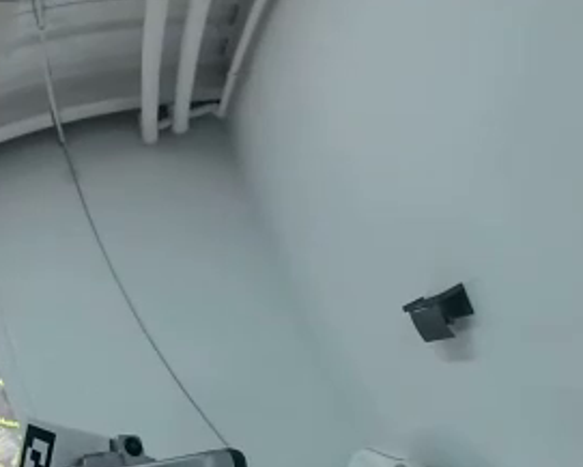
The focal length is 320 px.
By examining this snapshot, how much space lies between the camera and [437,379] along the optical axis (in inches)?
36.91

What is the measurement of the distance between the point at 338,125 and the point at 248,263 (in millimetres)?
943

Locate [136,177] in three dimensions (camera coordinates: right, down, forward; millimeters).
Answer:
(-844, -320, 1860)

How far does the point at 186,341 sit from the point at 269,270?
1.880 feet

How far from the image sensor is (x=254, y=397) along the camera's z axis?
1.543 meters

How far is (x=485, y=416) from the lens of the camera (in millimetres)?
773

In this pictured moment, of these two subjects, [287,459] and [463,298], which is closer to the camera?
[463,298]

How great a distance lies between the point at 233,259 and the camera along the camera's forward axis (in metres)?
1.817

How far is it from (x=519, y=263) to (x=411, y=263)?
1.193 feet

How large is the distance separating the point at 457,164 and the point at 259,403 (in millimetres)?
1420

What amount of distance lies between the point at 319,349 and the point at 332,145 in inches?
41.01

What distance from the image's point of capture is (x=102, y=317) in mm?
1534

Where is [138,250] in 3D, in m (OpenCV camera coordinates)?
(-0.777, 0.063, 1.710)

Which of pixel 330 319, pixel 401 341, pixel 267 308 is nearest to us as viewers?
pixel 401 341

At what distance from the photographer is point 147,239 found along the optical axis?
5.716 ft

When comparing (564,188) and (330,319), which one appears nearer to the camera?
(564,188)

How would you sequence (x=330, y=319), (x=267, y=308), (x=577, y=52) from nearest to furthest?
(x=577, y=52)
(x=330, y=319)
(x=267, y=308)

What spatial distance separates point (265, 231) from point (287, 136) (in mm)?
603

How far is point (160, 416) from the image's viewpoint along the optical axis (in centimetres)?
141.2

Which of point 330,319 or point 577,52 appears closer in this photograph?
point 577,52

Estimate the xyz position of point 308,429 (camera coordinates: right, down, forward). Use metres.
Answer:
(0.040, 1.010, 1.525)

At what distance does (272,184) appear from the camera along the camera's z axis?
67.36 inches

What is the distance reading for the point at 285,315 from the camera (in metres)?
1.756
